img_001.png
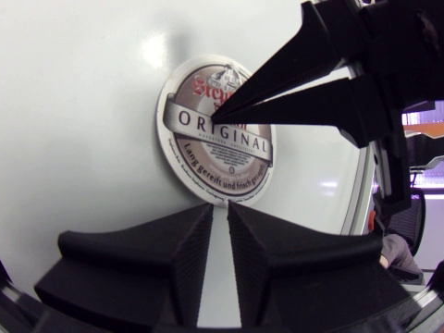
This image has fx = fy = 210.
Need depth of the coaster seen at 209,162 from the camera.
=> 11.8 cm
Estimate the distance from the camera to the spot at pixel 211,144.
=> 12.0 cm
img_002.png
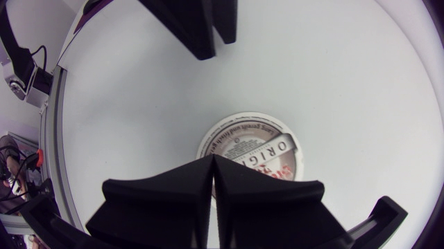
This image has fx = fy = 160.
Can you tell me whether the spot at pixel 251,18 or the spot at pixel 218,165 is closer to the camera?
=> The spot at pixel 218,165
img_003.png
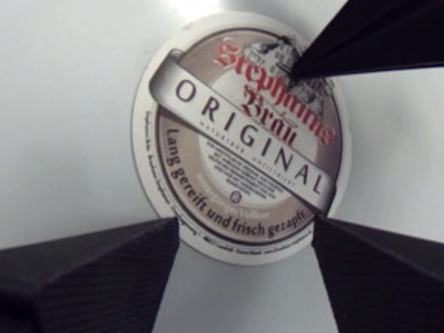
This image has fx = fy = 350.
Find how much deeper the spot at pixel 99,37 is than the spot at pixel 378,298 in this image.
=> 3.0 cm
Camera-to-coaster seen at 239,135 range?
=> 13.0 cm
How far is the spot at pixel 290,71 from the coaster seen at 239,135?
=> 3.8 cm
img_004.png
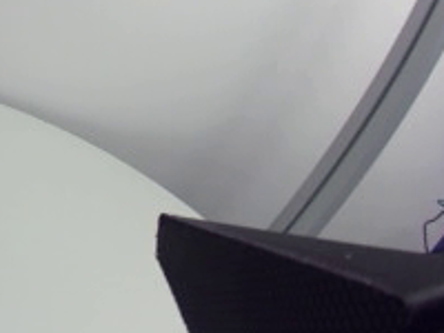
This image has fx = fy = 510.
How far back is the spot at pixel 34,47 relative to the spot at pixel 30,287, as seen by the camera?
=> 22.9 cm
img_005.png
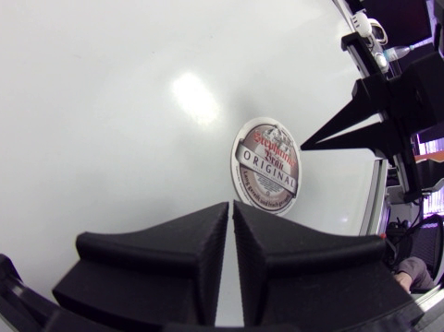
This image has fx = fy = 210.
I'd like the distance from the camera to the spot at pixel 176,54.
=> 15.5 cm
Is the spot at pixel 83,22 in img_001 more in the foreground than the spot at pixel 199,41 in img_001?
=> Yep
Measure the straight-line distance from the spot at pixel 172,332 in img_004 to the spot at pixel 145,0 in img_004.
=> 46.0 cm
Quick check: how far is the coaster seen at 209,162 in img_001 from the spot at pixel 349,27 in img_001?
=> 10.1 cm
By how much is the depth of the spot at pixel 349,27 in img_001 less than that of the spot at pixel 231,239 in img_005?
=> 10.2 cm
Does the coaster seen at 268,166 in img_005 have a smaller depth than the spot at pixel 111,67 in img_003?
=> Nope
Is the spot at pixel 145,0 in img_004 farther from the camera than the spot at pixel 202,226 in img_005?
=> Yep
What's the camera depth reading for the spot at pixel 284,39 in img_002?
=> 16.4 cm
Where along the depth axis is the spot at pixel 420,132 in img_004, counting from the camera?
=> 113.3 cm
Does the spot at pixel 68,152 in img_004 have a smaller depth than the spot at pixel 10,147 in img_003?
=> Nope
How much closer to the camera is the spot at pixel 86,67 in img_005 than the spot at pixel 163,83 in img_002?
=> 6.2 cm
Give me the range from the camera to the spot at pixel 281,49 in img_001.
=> 8.2 cm
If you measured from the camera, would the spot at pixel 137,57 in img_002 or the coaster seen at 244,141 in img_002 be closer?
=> The coaster seen at 244,141 in img_002
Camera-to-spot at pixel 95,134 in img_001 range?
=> 8.3 cm
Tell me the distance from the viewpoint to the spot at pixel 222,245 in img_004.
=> 9.7 cm
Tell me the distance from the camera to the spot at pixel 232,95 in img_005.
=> 18.5 cm
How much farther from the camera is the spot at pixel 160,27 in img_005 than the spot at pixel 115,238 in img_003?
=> 5.8 cm
